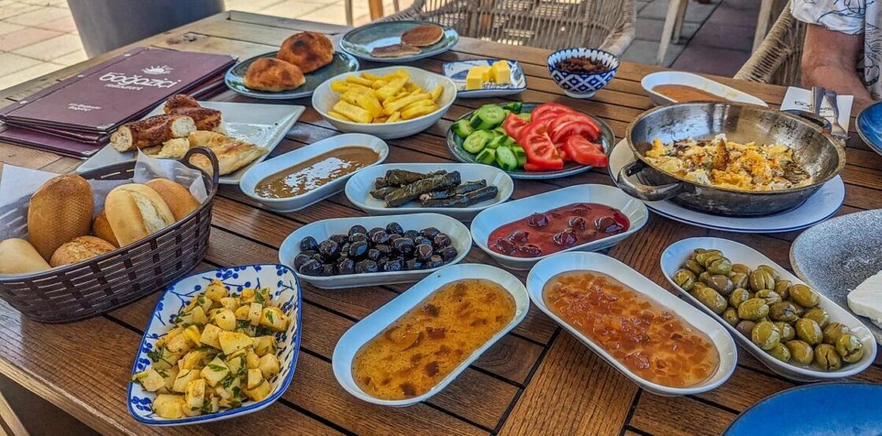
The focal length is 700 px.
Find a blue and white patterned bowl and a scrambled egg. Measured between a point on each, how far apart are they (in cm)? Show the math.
Blue and white patterned bowl: at (232, 282), depth ~ 60.2 cm
Scrambled egg: at (730, 163), depth ~ 70.4 cm
Difference in the image plane ~ 48.1 cm
Depth difference = 70.4 - 60.2 = 10.2 cm
Straight-line distance = sqrt(difference in the image plane**2 + depth difference**2) = sqrt(48.1**2 + 10.2**2) = 49.2 cm
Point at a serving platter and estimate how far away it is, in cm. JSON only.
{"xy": [743, 223], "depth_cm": 64.9}
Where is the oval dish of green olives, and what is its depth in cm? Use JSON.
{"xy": [770, 310], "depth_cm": 54.3}
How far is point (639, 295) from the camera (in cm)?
57.7
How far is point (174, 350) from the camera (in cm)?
53.2
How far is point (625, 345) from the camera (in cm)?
53.5
